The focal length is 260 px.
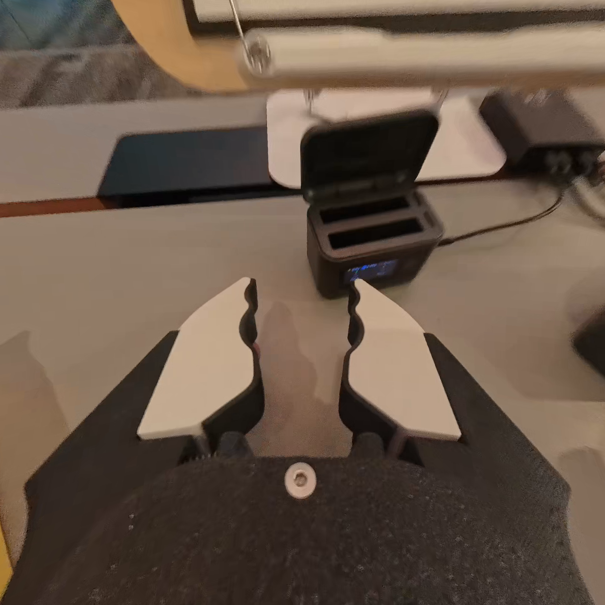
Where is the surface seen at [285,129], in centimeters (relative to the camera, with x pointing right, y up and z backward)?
(-1.7, 18.3, -27.4)

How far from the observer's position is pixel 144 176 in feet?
0.82

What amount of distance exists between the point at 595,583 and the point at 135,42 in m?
3.10

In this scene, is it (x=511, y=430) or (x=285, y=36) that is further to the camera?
(x=285, y=36)

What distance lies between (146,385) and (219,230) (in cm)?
17.1

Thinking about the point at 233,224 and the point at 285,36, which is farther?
the point at 233,224

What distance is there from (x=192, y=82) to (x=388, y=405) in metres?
0.19

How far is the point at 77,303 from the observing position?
0.624 feet

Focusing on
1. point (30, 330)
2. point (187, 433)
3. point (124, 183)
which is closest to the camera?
point (187, 433)

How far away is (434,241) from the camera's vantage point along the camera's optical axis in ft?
0.49

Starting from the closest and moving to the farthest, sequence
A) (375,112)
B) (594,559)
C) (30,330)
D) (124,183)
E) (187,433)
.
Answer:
1. (187,433)
2. (594,559)
3. (30,330)
4. (124,183)
5. (375,112)

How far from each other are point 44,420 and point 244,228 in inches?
7.02

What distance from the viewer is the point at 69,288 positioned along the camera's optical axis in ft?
0.64

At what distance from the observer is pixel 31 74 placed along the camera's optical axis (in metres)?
1.75

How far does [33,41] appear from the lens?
1996 millimetres

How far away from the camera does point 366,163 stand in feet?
0.51

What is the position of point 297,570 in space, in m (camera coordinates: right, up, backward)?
(-0.001, -0.040, -0.040)

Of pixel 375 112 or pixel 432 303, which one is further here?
pixel 375 112

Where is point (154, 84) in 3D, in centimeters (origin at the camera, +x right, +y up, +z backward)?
(-93.4, 138.8, -165.9)

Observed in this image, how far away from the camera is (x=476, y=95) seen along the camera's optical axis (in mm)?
301

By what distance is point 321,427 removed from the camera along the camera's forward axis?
0.15m

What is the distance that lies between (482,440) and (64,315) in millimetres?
245

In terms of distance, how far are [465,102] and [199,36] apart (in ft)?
0.98
